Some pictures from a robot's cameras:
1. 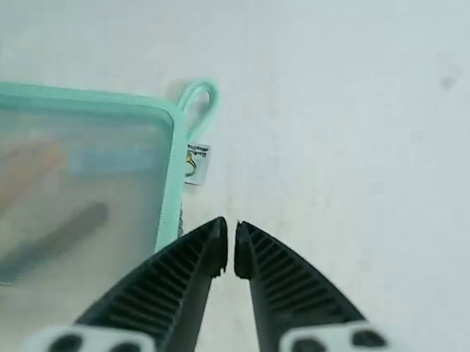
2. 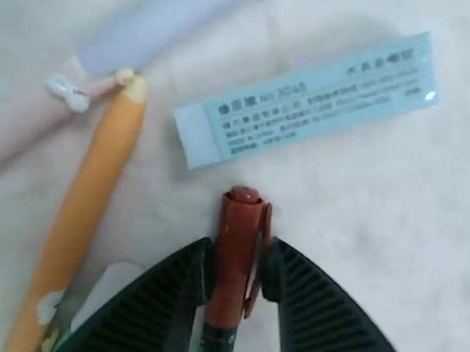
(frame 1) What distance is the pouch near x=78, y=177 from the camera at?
Roughly 25.5 centimeters

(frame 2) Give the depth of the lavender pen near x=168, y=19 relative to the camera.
Roughly 11.9 centimeters

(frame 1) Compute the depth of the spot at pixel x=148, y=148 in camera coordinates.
Roughly 26.7 centimeters

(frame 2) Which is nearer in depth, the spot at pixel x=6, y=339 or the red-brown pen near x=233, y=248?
The red-brown pen near x=233, y=248

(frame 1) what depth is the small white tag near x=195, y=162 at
Roughly 27.1 centimeters

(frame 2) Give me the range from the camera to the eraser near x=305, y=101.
Roughly 12.0 centimeters

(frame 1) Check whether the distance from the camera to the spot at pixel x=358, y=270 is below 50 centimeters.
Yes

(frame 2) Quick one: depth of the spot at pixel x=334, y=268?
Roughly 14.2 centimeters

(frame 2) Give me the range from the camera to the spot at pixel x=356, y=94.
Roughly 11.9 centimeters

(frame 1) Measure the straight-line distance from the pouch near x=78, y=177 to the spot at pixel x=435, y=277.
Roughly 26.8 centimeters

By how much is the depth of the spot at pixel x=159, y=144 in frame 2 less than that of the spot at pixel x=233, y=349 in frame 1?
10.5 centimeters

